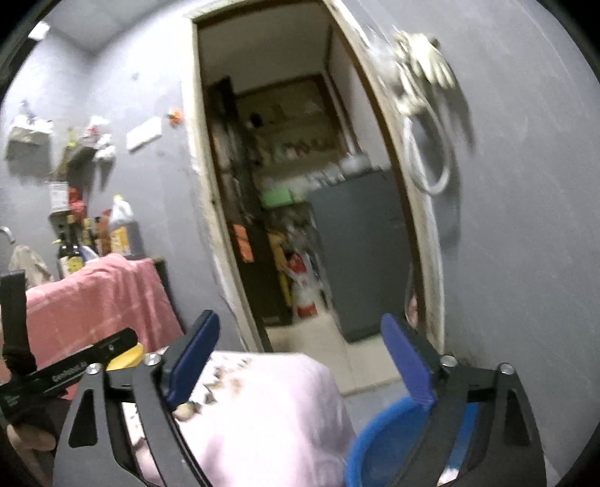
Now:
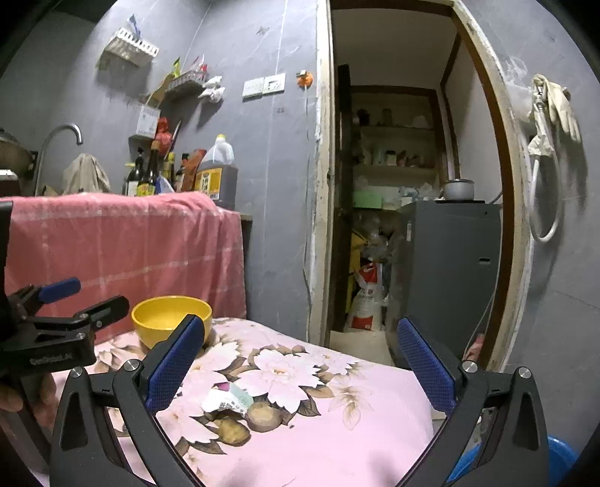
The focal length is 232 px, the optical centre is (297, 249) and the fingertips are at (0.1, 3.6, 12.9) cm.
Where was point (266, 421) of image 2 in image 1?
[185, 413]
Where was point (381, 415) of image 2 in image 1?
[260, 394]
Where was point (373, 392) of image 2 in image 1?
[257, 377]
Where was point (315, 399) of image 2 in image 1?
[214, 392]
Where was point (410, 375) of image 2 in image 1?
[298, 356]
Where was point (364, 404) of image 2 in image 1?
[247, 388]
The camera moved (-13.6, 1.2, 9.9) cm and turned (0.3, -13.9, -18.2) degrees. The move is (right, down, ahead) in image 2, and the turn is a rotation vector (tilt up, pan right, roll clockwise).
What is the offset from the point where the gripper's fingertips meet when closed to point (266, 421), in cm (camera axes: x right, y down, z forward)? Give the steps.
Same point in image 1: (185, 413)
Lens distortion: too large to triangulate
Estimated depth ≈ 19.0 cm
Right of the camera ≈ -3.2 cm
Down from the camera ≈ 17.9 cm
Offset = (right, down, depth) - fingertips = (-3.2, 17.9, 19.0) - (0.1, 3.6, 12.9) = (-3.3, 14.3, 6.1) cm
Would closing now pinch that exact spot? no
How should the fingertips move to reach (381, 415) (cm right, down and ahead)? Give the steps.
Same point in image 1: (260, 394)
Lens distortion: too large to triangulate
Estimated depth ≈ 18.6 cm
Right of the camera ≈ 8.9 cm
Down from the camera ≈ 17.5 cm
Offset = (right, down, depth) - fingertips = (8.9, 17.5, 18.6) - (0.1, 3.6, 12.9) = (8.8, 13.9, 5.7) cm
Would closing now pinch that exact spot? no
